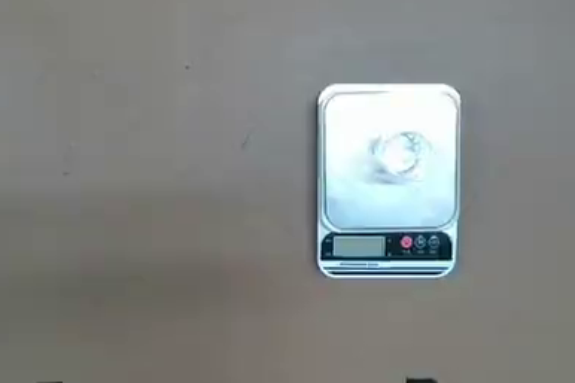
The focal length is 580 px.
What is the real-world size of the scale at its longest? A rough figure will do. Estimated 20 cm.
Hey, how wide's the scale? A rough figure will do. The scale: about 14 cm.
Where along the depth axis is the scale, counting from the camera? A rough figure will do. 58 cm from the camera.
